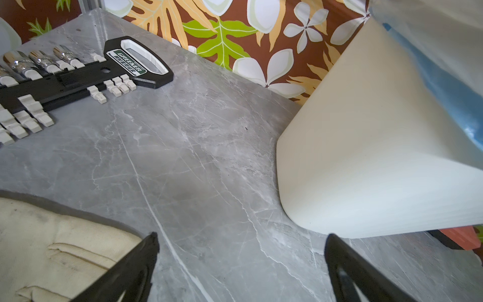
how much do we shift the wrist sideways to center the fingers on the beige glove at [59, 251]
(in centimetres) The arm's lateral step to align the jaws with the beige glove at [59, 251] is 18 centimetres to the left.
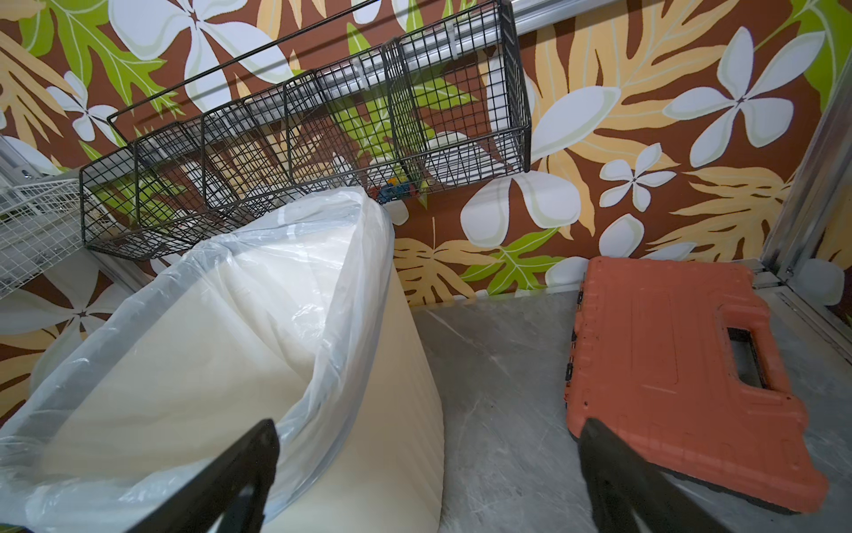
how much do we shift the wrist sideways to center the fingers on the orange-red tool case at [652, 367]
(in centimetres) The arm's lateral step to align the jaws with the orange-red tool case at [652, 367] is 25 centimetres to the right.
